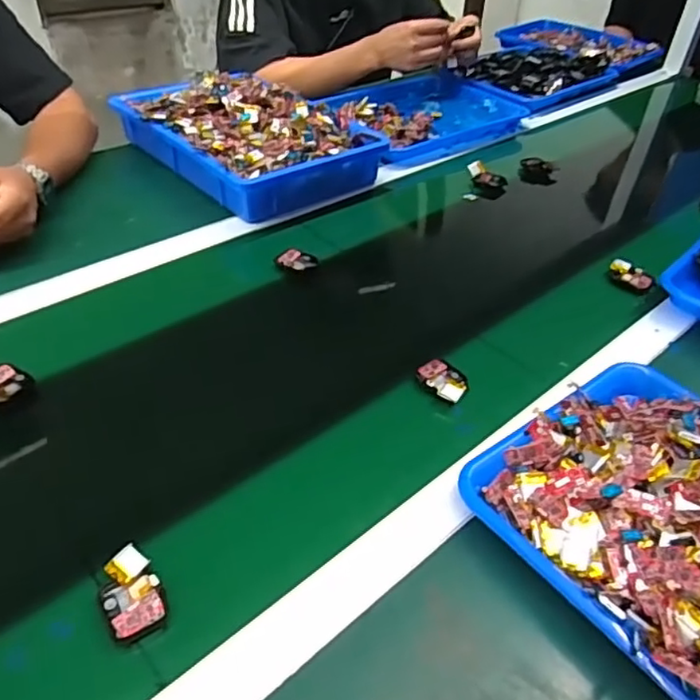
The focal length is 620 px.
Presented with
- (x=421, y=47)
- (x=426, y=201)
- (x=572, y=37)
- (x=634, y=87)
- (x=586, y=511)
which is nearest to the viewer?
(x=586, y=511)

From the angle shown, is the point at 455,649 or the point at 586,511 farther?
the point at 586,511

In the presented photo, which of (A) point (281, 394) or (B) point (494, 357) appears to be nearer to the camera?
(B) point (494, 357)

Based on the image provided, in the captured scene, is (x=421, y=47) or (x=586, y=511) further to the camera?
(x=421, y=47)

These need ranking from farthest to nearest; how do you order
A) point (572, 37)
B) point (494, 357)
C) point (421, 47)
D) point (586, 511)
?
point (572, 37)
point (421, 47)
point (494, 357)
point (586, 511)

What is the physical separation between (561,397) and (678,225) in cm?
48.9

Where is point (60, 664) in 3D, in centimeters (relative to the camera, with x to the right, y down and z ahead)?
(-17.2, 18.7, 36.7)

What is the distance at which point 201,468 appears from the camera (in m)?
0.666

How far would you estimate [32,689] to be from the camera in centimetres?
35.5

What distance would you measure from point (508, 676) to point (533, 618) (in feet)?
0.148

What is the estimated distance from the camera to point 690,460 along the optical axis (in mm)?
442

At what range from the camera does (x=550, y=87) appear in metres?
1.159

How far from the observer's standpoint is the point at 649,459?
17.73 inches

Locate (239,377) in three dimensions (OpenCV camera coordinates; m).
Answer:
(-0.122, 0.031, 0.678)

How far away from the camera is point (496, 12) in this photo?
215.1 cm

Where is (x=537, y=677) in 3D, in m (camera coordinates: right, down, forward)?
(0.114, 0.200, 0.378)

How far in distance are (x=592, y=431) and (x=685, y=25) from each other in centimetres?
124.4

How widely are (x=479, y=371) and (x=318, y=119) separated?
0.458m

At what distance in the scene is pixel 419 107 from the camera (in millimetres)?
1146

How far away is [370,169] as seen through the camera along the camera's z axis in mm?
853

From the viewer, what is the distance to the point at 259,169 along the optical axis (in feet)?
2.490

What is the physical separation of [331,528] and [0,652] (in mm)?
216

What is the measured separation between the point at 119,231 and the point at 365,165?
13.12 inches
